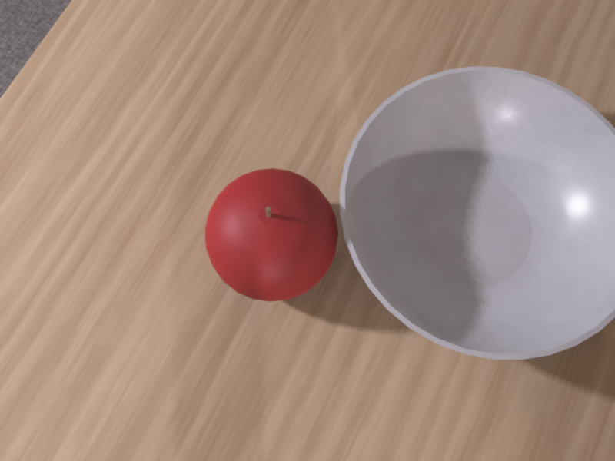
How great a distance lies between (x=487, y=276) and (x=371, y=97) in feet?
0.479

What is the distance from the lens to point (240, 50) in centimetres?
47.2

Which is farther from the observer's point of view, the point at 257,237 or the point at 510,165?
the point at 510,165

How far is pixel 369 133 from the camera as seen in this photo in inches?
15.73

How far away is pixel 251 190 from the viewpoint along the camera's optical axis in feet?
1.200

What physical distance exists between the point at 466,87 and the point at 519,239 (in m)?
0.102

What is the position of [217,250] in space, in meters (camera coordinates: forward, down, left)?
(0.367, 0.011, 0.050)

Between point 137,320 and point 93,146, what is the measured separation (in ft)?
0.408

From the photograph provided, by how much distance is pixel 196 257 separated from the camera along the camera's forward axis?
0.425 m

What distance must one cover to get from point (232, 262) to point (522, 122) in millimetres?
209

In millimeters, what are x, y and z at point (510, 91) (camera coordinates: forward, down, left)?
(417, -87, -127)

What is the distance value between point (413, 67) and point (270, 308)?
198mm

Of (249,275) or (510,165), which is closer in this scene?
(249,275)

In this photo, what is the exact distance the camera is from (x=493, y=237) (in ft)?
1.398

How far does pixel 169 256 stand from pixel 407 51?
0.722 feet

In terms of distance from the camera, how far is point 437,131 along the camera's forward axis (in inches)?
16.99

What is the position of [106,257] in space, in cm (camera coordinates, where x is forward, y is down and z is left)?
(42.5, 1.7, 12.9)

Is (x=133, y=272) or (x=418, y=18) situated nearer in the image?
(x=133, y=272)

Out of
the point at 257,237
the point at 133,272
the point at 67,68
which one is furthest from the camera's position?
the point at 67,68

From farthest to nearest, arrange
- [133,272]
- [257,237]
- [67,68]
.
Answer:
[67,68], [133,272], [257,237]

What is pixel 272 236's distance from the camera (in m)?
0.355

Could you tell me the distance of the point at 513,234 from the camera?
42.7 cm

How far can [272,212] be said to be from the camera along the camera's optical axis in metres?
0.358
